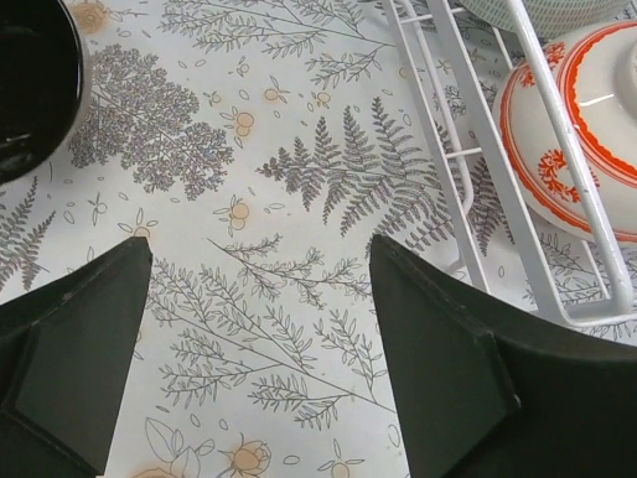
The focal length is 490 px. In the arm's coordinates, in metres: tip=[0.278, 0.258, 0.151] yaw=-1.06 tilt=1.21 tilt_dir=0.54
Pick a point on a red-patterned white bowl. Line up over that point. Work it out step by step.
Red-patterned white bowl: pixel (605, 63)
Where the gripper would land: (280, 299)
Error right in the picture ≈ 0.144 m
Error up in the picture ≈ 0.087 m
Picture right, in the arm's axes = (cos(yaw), sin(yaw)) = (cos(-1.06), sin(-1.06)) = (0.489, -0.872)
Picture up, in the arm's axes = (-sin(yaw), cos(yaw)) = (0.872, 0.489)
Move = error right × picture right + error up × picture up = 0.144 × (0.489, -0.872) + 0.087 × (0.872, 0.489) = (0.146, -0.083) m
Goal = tip + move = (0.278, 0.258) + (0.146, -0.083) = (0.424, 0.175) m
Distance to move = √(0.146² + (-0.083)²) = 0.168 m
Lined up already (within 0.02 m)? 0.168 ≥ 0.02, so no
